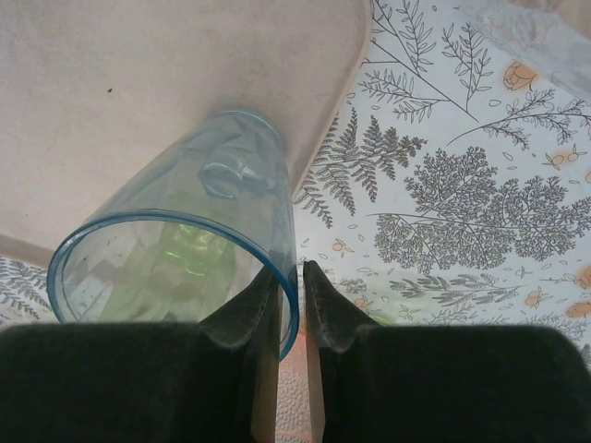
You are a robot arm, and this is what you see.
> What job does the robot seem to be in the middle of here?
Picking up or placing a cup
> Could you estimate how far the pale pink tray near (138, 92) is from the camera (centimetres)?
21.9 centimeters or so.
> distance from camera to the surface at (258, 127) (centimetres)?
22.0 centimeters.
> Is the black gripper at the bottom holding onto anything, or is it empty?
It is holding the rim of a clear cup between its fingers.
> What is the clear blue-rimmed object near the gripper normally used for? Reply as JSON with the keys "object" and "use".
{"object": "clear plastic cup", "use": "holding drinks"}
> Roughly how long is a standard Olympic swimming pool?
50 metres
